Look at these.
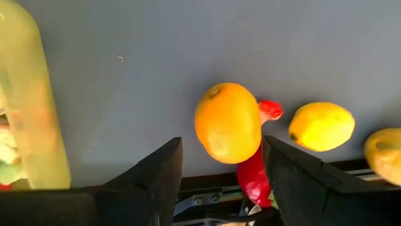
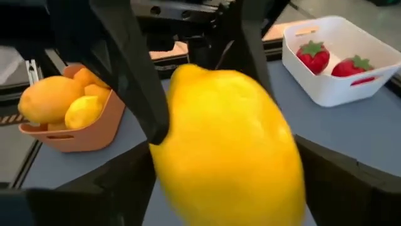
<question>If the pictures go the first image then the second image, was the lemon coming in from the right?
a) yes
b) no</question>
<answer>a)</answer>
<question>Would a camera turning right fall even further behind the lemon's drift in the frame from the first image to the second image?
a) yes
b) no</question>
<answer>a)</answer>
